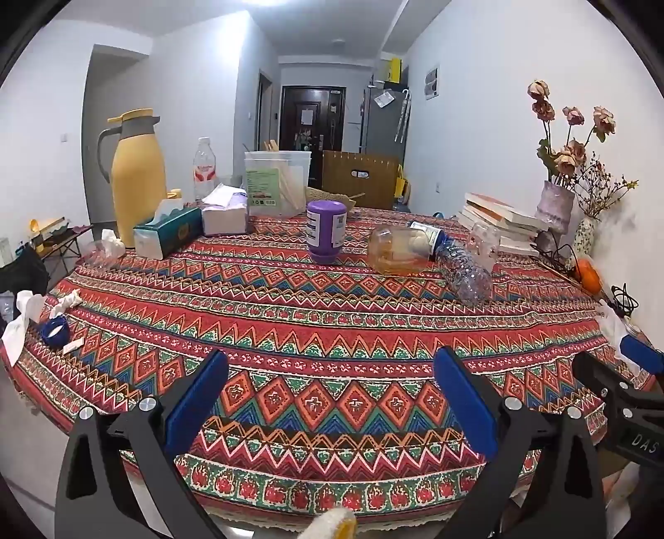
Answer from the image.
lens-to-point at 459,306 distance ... 0.341 m
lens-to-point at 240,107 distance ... 2.298 m
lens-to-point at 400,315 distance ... 0.318 m
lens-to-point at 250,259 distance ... 0.424 m
